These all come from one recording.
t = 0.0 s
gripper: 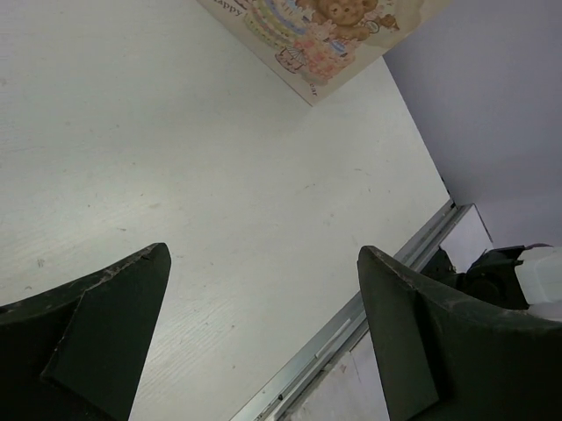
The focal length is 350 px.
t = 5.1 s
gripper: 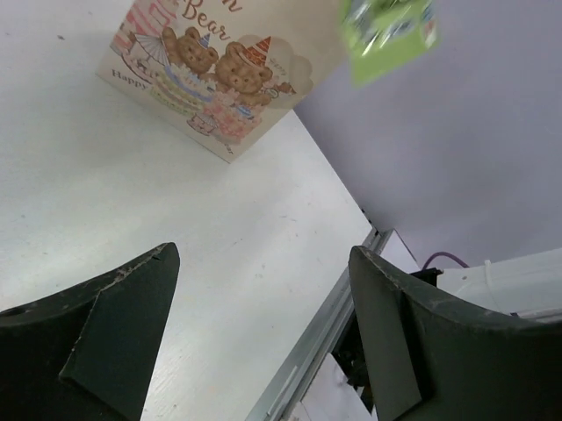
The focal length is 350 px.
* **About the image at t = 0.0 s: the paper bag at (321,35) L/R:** Right
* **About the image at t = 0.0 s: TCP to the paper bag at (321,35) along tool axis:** 13.0 inches
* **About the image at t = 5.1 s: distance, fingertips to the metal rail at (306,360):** 14.4 inches
